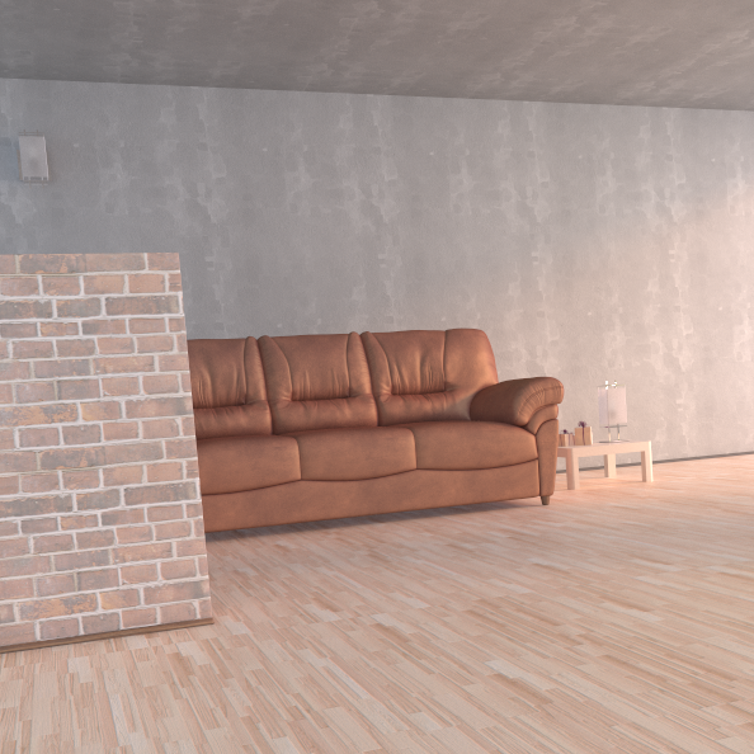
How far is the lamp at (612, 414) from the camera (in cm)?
681.2
